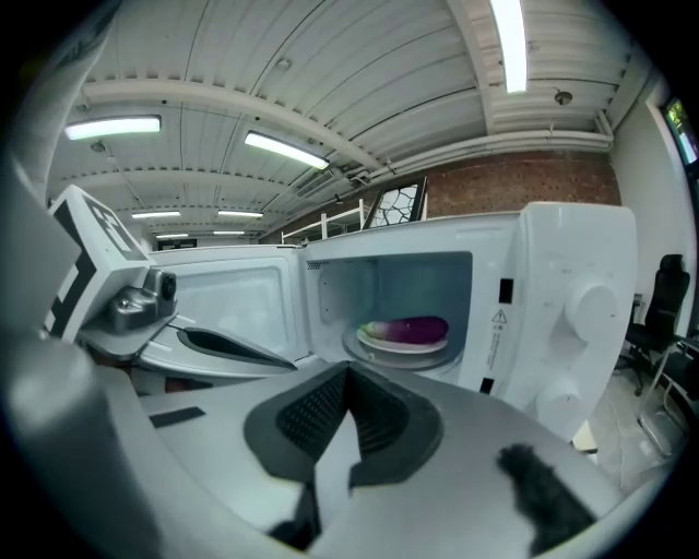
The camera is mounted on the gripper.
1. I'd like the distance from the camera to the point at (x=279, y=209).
167.7 inches
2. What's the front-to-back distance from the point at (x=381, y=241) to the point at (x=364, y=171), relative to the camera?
99.9 inches
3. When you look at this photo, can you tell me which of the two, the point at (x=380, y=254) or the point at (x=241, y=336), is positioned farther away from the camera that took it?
the point at (x=241, y=336)
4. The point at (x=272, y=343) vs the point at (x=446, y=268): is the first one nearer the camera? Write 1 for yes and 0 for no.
1
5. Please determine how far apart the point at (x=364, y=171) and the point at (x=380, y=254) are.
125.4 inches
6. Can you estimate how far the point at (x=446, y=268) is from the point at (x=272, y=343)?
16.5 inches
